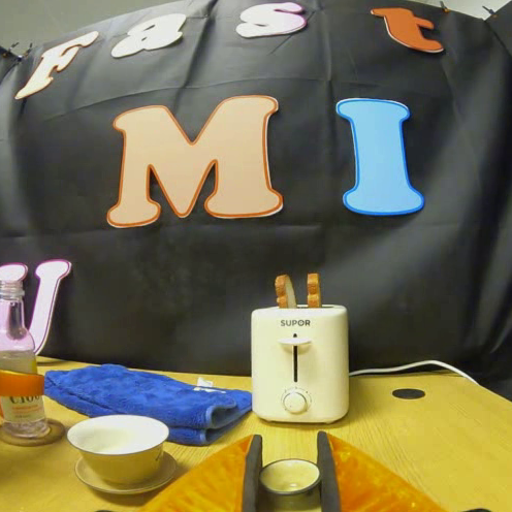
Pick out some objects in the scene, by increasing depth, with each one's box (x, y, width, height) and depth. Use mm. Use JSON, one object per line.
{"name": "white bowl", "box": [67, 415, 102, 70], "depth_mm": 241}
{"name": "blue towel", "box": [45, 364, 207, 82], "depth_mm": 350}
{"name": "white toaster", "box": [251, 306, 98, 117], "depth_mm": 411}
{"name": "decorative letter", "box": [337, 98, 87, 118], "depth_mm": 640}
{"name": "decorative letter", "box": [107, 95, 176, 132], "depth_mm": 646}

